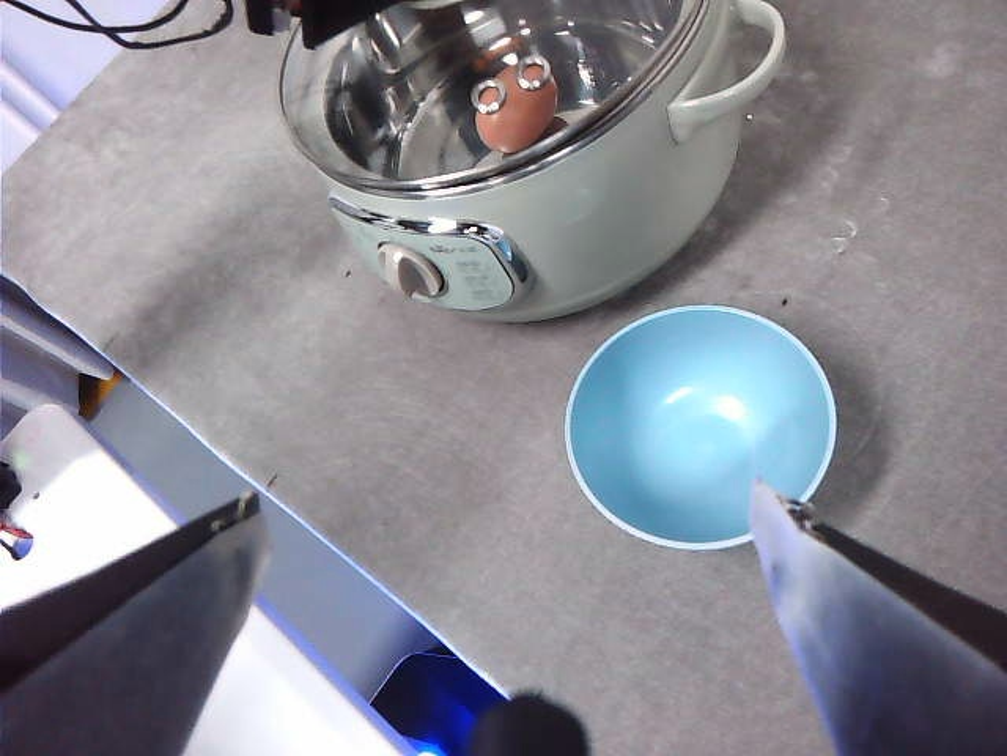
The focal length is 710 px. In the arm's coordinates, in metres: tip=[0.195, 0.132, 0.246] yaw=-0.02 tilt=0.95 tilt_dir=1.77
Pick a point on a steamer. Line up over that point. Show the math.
Steamer: at (616, 205)
Where the gripper would land: (656, 689)
Error right in the image ≈ 0.011 m (measured in the arm's xy plane; from this camera angle, the point appears left of the landing spot)
Error up in the image ≈ 0.204 m
Image right, in the arm's axes = (cos(yaw), sin(yaw)) = (cos(-0.02), sin(-0.02)) = (1.000, -0.020)
Image up, in the arm's axes = (-sin(yaw), cos(yaw)) = (0.020, 1.000)
Move = error right × image right + error up × image up = 0.011 × (1.000, -0.020) + 0.204 × (0.020, 1.000) = (0.015, 0.204) m
Goal = tip + move = (0.195, 0.132) + (0.015, 0.204) = (0.210, 0.336) m
Distance to move = √(0.015² + 0.204²) = 0.205 m
Lined up before moving (within 0.02 m)? 0.205 ≥ 0.02, so no
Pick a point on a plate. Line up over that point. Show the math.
Plate: at (630, 457)
Where the gripper would land: (656, 689)
Error right in the image ≈ 0.000 m
Error up in the image ≈ 0.107 m
Image right, in the arm's axes = (cos(yaw), sin(yaw)) = (cos(-0.02), sin(-0.02)) = (1.000, -0.020)
Image up, in the arm's axes = (-sin(yaw), cos(yaw)) = (0.020, 1.000)
Move = error right × image right + error up × image up = 0.000 × (1.000, -0.020) + 0.107 × (0.020, 1.000) = (0.002, 0.107) m
Goal = tip + move = (0.195, 0.132) + (0.002, 0.107) = (0.197, 0.239) m
Distance to move = √(0.002² + 0.107²) = 0.107 m
Lined up before moving (within 0.02 m)? 0.107 ≥ 0.02, so no
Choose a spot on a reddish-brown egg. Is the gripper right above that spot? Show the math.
Reddish-brown egg: at (516, 126)
Where the gripper would land: (656, 689)
Error right in the image ≈ -0.045 m
Error up in the image ≈ 0.296 m
Image right, in the arm's axes = (cos(yaw), sin(yaw)) = (cos(-0.02), sin(-0.02)) = (1.000, -0.020)
Image up, in the arm's axes = (-sin(yaw), cos(yaw)) = (0.020, 1.000)
Move = error right × image right + error up × image up = -0.045 × (1.000, -0.020) + 0.296 × (0.020, 1.000) = (-0.039, 0.297) m
Goal = tip + move = (0.195, 0.132) + (-0.039, 0.297) = (0.156, 0.429) m
Distance to move = √((-0.039)² + 0.297²) = 0.300 m
Lined up (within 0.02 m)? 0.300 ≥ 0.02, so no
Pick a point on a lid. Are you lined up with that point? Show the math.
Lid: at (409, 95)
Where the gripper would land: (656, 689)
Error right in the image ≈ -0.117 m
Error up in the image ≈ 0.348 m
Image right, in the arm's axes = (cos(yaw), sin(yaw)) = (cos(-0.02), sin(-0.02)) = (1.000, -0.020)
Image up, in the arm's axes = (-sin(yaw), cos(yaw)) = (0.020, 1.000)
Move = error right × image right + error up × image up = -0.117 × (1.000, -0.020) + 0.348 × (0.020, 1.000) = (-0.110, 0.350) m
Goal = tip + move = (0.195, 0.132) + (-0.110, 0.350) = (0.085, 0.482) m
Distance to move = √((-0.110)² + 0.350²) = 0.367 m
Lined up (within 0.02 m)? 0.367 ≥ 0.02, so no
